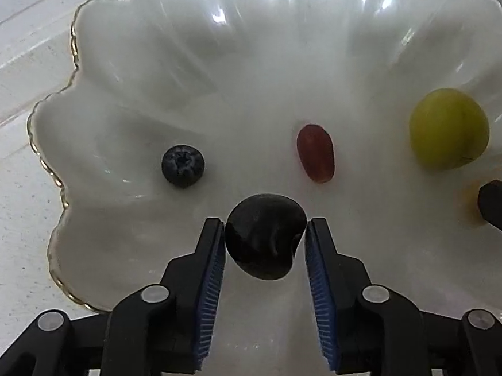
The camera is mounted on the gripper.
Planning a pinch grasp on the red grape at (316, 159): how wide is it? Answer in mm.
20 millimeters.
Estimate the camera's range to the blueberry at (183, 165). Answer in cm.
17.5 centimeters.
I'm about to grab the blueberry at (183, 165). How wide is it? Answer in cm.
2.3 centimeters.
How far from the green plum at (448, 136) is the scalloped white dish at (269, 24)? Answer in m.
0.133 meters.
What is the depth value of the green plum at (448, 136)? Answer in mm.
170 millimeters.
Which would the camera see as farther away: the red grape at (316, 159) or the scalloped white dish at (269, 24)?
The scalloped white dish.
